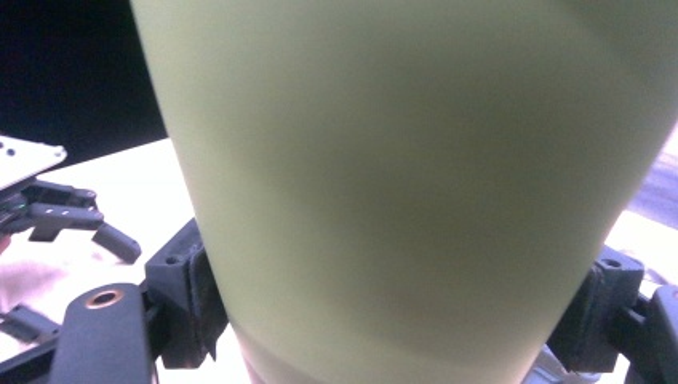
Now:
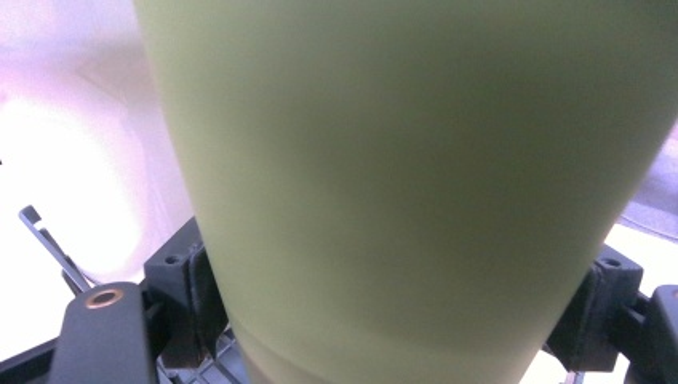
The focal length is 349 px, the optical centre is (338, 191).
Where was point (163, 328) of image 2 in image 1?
on the gripper
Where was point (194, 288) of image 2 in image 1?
on the gripper
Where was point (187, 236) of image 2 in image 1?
on the gripper
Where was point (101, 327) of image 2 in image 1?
on the gripper
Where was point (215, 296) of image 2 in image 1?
on the gripper
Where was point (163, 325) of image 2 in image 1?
on the gripper
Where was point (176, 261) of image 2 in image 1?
on the gripper
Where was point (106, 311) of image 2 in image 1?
on the gripper
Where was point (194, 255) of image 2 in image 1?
on the gripper
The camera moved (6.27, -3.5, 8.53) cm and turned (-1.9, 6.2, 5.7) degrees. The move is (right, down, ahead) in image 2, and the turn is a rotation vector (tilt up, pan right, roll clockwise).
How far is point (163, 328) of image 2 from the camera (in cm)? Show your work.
Match in image 1: it moves with the camera, so can't triangulate
Depth: about 6.7 cm
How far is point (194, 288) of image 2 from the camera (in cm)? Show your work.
Match in image 1: it moves with the camera, so can't triangulate
Depth: about 7.0 cm
